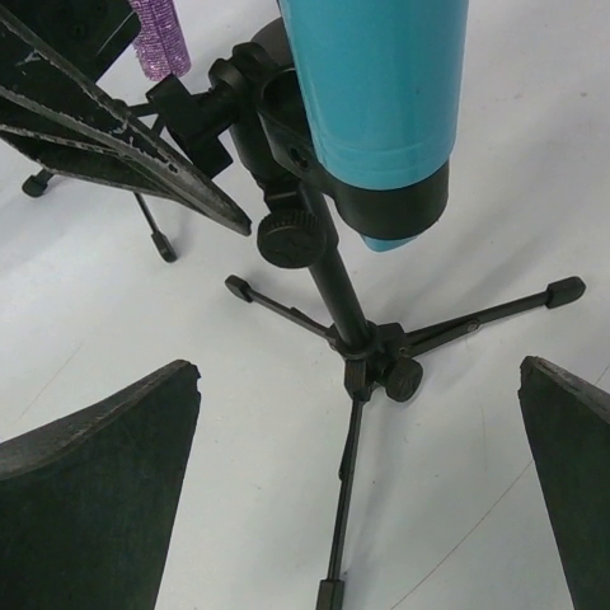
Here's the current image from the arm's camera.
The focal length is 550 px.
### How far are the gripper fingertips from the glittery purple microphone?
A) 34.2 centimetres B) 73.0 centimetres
A

